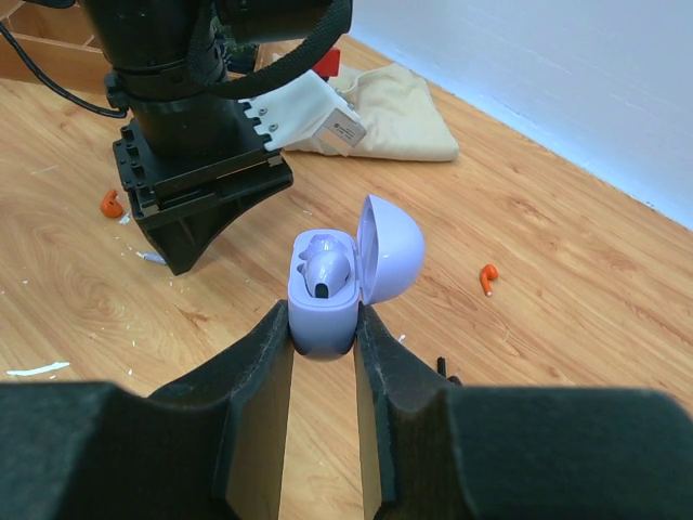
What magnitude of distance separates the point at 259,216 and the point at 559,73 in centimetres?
44.9

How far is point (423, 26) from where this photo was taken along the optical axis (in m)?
0.63

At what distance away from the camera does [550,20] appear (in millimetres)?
528

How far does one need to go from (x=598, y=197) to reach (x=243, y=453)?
588mm

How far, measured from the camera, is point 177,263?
1.011 ft

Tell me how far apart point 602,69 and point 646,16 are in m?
0.07

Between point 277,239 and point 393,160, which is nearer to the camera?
point 277,239

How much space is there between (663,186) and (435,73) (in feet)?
1.17

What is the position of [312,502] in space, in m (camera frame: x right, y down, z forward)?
(-0.019, 0.150, 0.255)

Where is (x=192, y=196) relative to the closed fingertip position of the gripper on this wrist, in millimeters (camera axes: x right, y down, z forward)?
(-86, -56, 107)

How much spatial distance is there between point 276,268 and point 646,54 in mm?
500

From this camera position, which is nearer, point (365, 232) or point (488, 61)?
point (365, 232)

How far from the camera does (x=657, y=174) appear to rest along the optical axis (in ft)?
1.80

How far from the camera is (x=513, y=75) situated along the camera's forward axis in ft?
1.93

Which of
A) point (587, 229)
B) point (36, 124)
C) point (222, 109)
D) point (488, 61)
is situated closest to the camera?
point (222, 109)

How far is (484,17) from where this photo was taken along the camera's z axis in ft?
1.88

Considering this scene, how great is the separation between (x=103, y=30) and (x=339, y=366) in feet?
0.81

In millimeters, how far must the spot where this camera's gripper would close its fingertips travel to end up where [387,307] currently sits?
215

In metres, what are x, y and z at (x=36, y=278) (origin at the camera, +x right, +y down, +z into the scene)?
(-0.226, 0.016, 0.307)

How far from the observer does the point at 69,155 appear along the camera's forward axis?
0.39 m

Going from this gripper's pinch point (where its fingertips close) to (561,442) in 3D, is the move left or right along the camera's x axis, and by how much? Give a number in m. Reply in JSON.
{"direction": "right", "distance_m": 0.023}

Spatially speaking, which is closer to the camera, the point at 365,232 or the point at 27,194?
the point at 365,232

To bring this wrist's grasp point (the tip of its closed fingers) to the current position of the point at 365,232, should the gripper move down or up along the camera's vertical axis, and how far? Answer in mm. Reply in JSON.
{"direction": "up", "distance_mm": 27}

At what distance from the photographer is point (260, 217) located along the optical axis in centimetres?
39.2

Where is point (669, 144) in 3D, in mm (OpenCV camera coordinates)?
(411, -142, 524)

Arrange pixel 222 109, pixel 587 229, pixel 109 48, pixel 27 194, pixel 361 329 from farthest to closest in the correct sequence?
pixel 587 229 > pixel 27 194 > pixel 222 109 > pixel 109 48 > pixel 361 329

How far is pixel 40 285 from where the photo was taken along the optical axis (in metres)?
0.30
